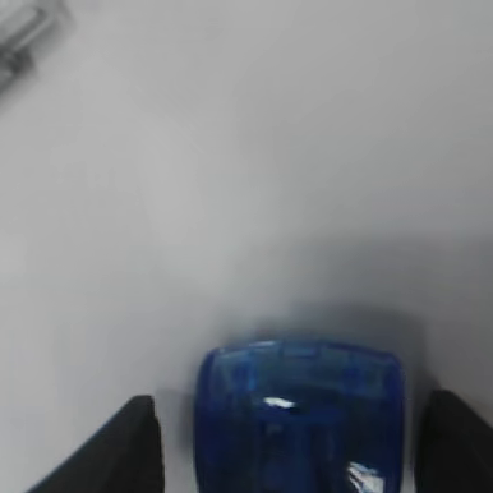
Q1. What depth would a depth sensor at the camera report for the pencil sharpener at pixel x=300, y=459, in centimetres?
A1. 10.8 cm

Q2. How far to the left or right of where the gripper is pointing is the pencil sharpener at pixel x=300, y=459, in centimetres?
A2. Right: 0.2 cm

